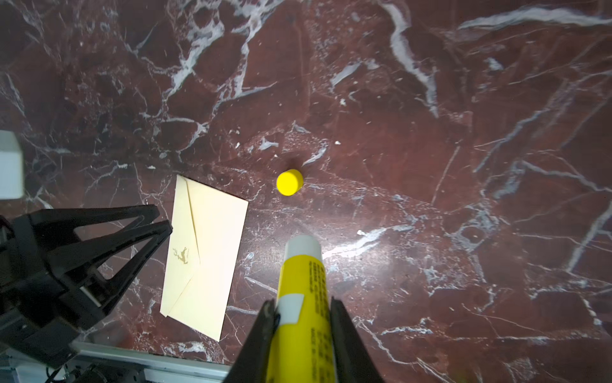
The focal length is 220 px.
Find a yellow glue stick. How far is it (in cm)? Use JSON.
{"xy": [300, 362], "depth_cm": 6.3}
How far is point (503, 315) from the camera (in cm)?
20.6
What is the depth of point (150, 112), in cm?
31.2
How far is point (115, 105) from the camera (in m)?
0.335
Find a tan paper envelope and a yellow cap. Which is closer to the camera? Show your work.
Tan paper envelope: pixel (209, 213), depth ≈ 30.5 cm
Yellow cap: pixel (290, 181), depth ≈ 23.3 cm
Comparison: 23.3 < 30.5
Closer: yellow cap
